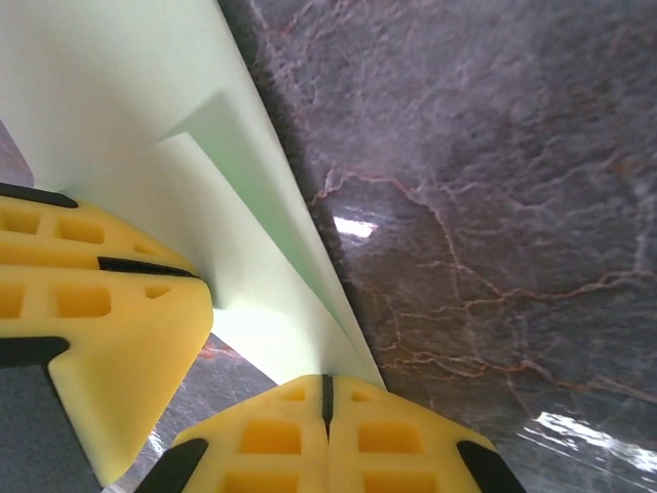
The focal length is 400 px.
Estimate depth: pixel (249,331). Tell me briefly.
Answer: 3.9 inches.
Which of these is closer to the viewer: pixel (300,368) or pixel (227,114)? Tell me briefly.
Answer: Pixel (227,114) is nearer.
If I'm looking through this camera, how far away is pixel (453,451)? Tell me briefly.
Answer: I'd estimate 2.4 inches.
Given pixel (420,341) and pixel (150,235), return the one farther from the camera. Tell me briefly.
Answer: Pixel (150,235).
